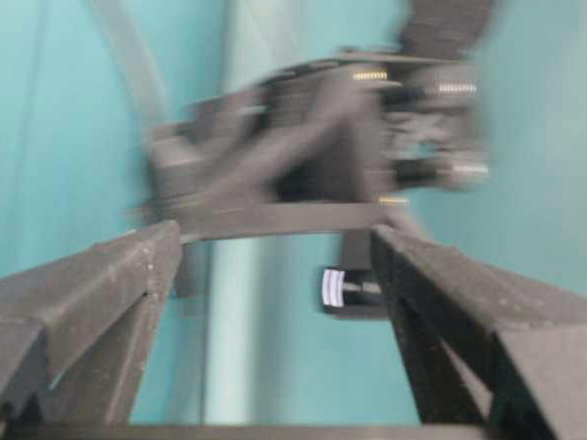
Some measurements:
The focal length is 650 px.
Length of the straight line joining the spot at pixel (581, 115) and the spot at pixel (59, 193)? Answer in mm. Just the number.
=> 533
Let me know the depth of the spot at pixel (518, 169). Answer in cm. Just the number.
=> 71.4
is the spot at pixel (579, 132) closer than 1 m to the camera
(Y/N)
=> Y
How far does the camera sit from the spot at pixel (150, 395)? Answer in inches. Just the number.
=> 19.4
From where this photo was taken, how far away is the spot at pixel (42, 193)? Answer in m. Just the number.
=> 0.383
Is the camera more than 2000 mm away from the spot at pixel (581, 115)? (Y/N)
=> N
